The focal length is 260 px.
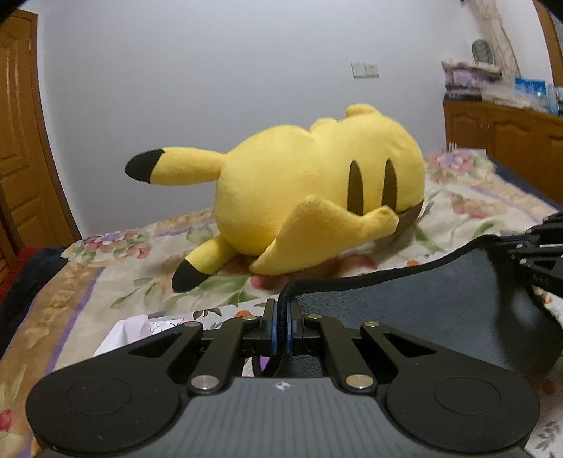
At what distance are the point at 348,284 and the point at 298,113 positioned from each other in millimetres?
1363

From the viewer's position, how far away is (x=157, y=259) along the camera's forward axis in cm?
54.3

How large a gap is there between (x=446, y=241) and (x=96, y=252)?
80.6cm

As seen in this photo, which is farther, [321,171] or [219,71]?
[219,71]

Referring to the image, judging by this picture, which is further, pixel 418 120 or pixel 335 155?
pixel 418 120

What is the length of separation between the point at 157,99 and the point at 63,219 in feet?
3.05

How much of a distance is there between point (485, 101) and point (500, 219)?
120.7 centimetres

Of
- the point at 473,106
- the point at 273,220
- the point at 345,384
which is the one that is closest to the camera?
the point at 345,384

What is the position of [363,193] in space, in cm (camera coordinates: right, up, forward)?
(12.6, 8.0, 39.8)

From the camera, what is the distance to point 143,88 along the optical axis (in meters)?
1.10

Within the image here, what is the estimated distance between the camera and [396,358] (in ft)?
0.22

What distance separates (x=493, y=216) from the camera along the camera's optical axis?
43.4 centimetres

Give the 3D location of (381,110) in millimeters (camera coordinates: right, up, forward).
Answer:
(597, 815, 1368)

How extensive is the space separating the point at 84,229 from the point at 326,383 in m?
1.90

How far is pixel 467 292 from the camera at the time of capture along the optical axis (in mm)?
187

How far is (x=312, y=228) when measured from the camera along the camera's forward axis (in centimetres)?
32.0

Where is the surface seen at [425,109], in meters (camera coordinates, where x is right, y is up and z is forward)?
(0.937, 0.893, 1.382)

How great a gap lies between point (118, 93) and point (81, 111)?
0.908 ft

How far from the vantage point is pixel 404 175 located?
388 millimetres

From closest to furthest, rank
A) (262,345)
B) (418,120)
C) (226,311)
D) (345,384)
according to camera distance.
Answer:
(345,384) < (262,345) < (226,311) < (418,120)

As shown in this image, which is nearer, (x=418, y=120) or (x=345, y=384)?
(x=345, y=384)

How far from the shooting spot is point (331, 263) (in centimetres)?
41.5

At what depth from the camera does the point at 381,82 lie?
4.221 feet
